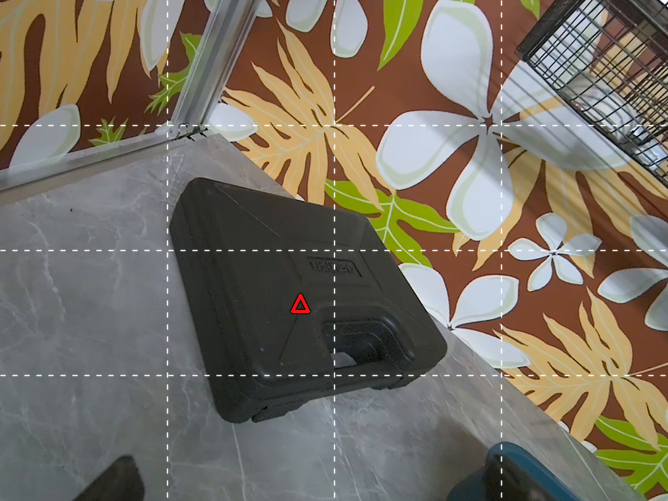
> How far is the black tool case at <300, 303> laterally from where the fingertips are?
Left by 0.008 m.
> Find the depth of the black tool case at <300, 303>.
0.289 m.
